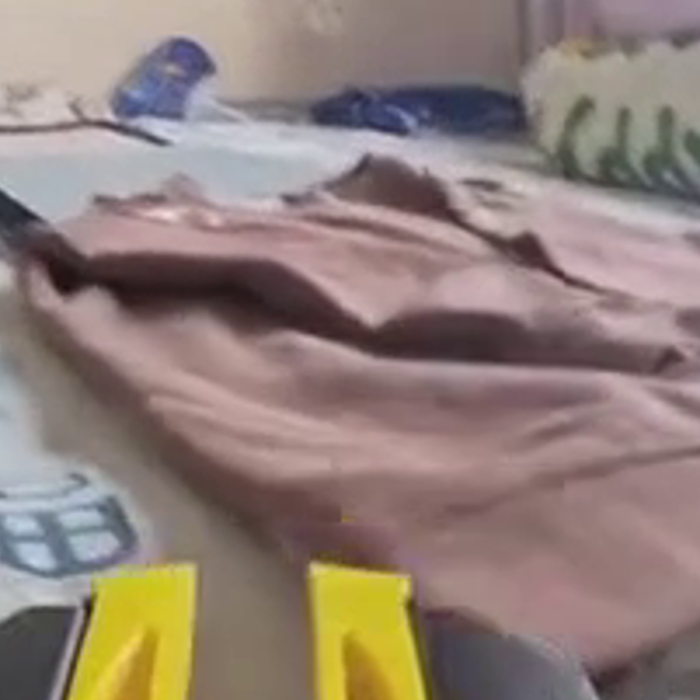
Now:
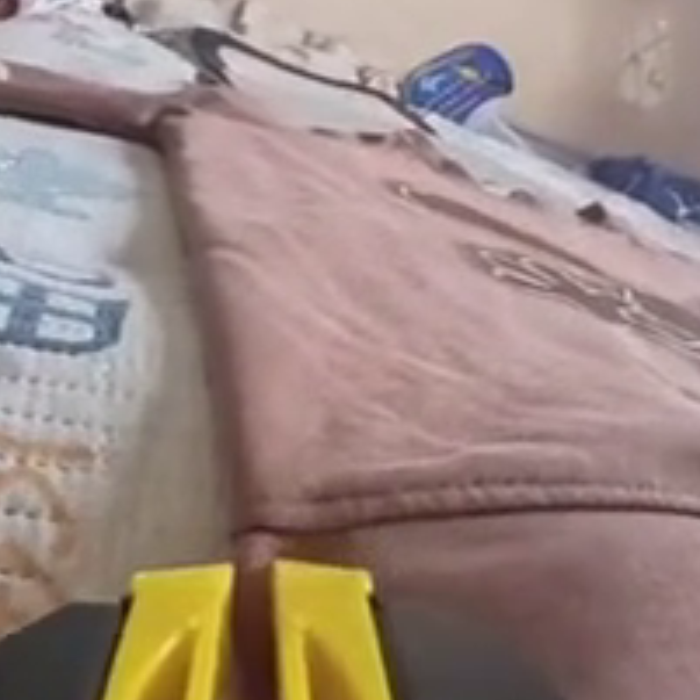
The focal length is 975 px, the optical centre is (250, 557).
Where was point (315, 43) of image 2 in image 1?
[20, 95]
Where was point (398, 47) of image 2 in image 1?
[97, 69]
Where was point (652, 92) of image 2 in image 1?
[336, 20]
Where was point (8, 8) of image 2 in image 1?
out of view
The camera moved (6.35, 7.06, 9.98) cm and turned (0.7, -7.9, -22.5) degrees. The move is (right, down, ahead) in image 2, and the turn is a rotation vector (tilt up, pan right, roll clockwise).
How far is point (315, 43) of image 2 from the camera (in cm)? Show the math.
In image 1: (20, 95)
Lens distortion: too large to triangulate
Estimated depth ≈ 262.6 cm
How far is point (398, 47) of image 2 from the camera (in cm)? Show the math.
In image 1: (97, 69)
Lens distortion: too large to triangulate
Estimated depth ≈ 279.6 cm
